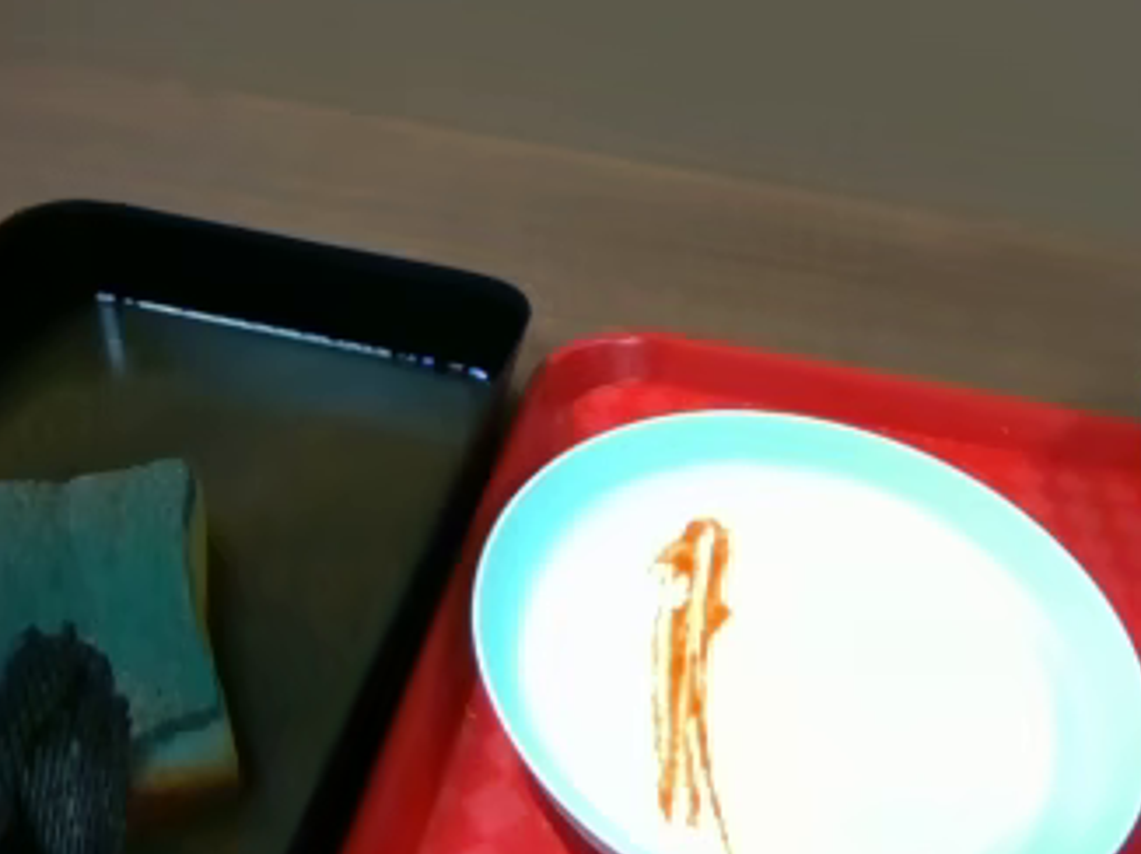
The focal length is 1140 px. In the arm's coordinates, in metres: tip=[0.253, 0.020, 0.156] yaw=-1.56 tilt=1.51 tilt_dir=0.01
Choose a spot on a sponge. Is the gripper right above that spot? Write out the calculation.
Sponge: pixel (92, 540)
Going straight down, the gripper lands: below the image
Error right in the image ~ -0.126 m
Error up in the image ~ 0.144 m
Image right, in the arm's axes = (cos(yaw), sin(yaw)) = (cos(-1.56), sin(-1.56)) = (0.011, -1.000)
Image up, in the arm's axes = (-sin(yaw), cos(yaw)) = (1.000, 0.011)
Move = error right * image right + error up * image up = -0.126 * (0.011, -1.000) + 0.144 * (1.000, 0.011) = (0.143, 0.128) m
New position = tip + move = (0.253, 0.020) + (0.143, 0.128) = (0.396, 0.148) m
Distance to move = sqrt(0.143**2 + 0.128**2) = 0.192 m
Lined up (within 0.02 m)? 0.192 >= 0.02, so no
